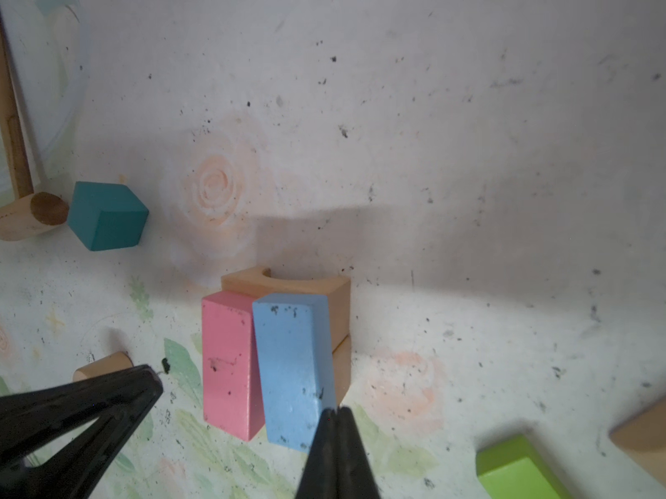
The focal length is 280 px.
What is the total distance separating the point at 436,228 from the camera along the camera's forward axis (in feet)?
0.411

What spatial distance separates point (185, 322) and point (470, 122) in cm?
20.4

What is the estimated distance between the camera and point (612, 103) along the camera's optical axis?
9.8cm

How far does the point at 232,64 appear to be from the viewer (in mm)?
157

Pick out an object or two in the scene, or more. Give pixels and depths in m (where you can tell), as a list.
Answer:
- tan arch block (303, 283)
- short tan cylinder (101, 365): 0.218 m
- teal cube (107, 216): 0.177 m
- wooden mallet (13, 173): 0.233 m

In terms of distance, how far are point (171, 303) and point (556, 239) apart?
227 millimetres

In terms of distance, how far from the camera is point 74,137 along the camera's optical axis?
22.1 centimetres

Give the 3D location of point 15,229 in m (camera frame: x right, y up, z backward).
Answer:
(-0.254, 0.015, -0.228)

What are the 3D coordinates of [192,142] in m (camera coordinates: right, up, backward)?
(-0.086, 0.060, -0.175)

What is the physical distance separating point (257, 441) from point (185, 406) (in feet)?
0.221

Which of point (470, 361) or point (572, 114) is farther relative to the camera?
point (470, 361)

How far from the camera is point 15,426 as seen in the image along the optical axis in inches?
3.74

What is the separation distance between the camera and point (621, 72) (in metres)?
0.097

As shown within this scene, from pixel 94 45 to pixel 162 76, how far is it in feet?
0.220

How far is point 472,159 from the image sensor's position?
117 mm

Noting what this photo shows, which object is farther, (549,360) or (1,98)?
(1,98)

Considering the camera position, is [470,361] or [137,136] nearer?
[470,361]

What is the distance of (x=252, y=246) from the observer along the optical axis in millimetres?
167
